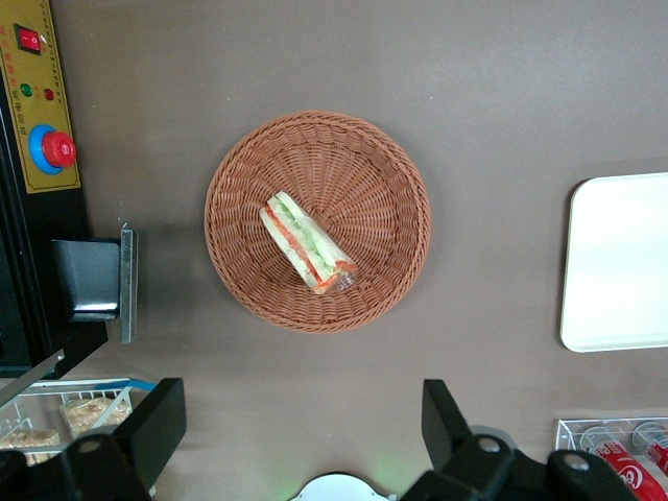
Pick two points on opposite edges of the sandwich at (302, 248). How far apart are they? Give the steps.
True size ~ 5.3 cm
Opposite edges: (290, 260), (321, 230)
Size in the image = sqrt((321 - 290)**2 + (260 - 230)**2) = 43 px
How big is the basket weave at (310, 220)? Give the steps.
True size ~ 28.8 cm
Opposite edges: (207, 202), (428, 242)
Size in the image = sqrt((428 - 207)**2 + (242 - 202)**2) = 225 px
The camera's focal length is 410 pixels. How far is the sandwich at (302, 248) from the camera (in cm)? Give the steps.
Distance = focal length * true size / size in the image = 410 * 5.3 / 43 = 50.5 cm
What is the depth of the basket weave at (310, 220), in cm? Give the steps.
Distance = focal length * true size / size in the image = 410 * 28.8 / 225 = 52.5 cm
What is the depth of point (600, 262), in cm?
58.2
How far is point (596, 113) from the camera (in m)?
0.530
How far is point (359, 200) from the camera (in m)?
0.551
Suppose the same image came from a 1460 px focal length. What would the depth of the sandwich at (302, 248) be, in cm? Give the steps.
Distance = focal length * true size / size in the image = 1460 * 5.3 / 43 = 180.0 cm
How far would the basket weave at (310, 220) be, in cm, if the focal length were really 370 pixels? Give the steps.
Distance = focal length * true size / size in the image = 370 * 28.8 / 225 = 47.4 cm
